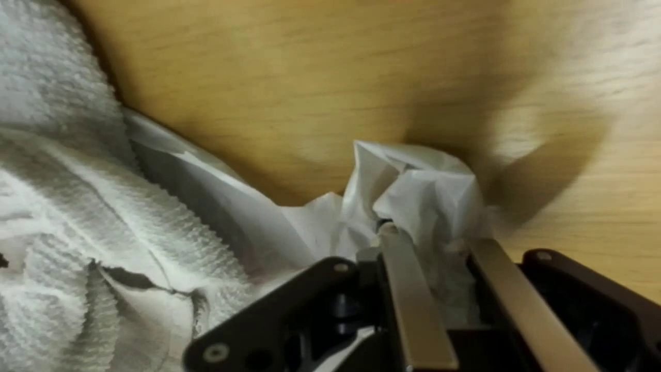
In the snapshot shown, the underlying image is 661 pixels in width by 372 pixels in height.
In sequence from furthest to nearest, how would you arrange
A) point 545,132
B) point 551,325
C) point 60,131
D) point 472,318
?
point 60,131, point 545,132, point 472,318, point 551,325

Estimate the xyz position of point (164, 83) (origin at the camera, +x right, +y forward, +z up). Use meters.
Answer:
(-0.071, 0.161, 0.045)

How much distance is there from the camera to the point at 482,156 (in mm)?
142

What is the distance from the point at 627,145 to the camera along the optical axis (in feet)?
0.409

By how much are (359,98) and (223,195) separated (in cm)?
8.8

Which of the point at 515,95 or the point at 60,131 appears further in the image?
the point at 60,131

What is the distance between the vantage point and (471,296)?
0.343 feet

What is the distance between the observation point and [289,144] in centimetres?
16.3

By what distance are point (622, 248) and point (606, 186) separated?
34 millimetres

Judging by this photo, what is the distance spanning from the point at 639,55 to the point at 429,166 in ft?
0.216

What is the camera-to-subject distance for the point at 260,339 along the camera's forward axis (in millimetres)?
84

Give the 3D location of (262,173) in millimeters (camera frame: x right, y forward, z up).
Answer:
(-33, 179, 7)

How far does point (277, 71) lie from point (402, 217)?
7.1cm

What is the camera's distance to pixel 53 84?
157 mm

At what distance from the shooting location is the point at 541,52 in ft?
0.374

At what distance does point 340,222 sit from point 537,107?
0.283 feet

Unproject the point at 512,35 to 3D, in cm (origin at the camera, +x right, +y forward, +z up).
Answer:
(5.4, 11.3, 4.6)

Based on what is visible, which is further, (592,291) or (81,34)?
(81,34)

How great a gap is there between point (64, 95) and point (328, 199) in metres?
0.120

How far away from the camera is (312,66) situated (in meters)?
0.137

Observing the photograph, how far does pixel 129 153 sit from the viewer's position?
18.1cm

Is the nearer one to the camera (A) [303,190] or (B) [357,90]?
(B) [357,90]

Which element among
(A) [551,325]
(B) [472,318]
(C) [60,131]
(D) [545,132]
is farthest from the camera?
(C) [60,131]
